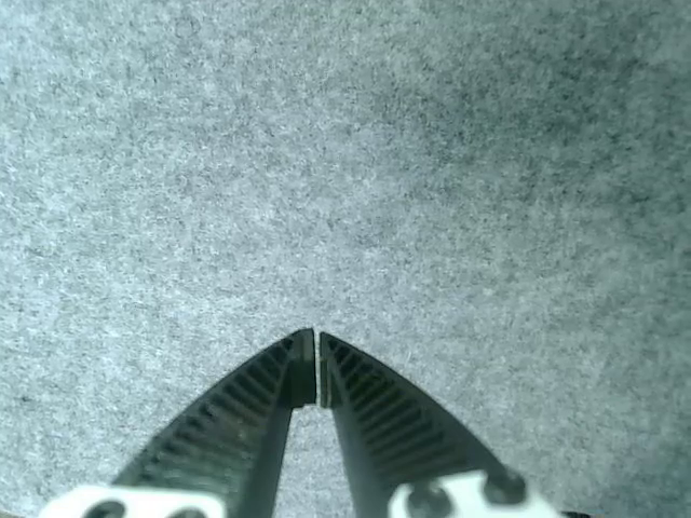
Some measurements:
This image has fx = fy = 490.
Depth to point (154, 93), please. -> Around 20.4 centimetres
Depth reading at point (283, 366)? -> Around 11.7 centimetres
Is point (202, 243) more distant from the camera than 9 centimetres? Write 1 for yes and 0 for no. -> 1
What's the camera's distance to point (28, 437)? -> Around 25.6 centimetres
what depth is point (419, 241) at -> Around 21.1 centimetres
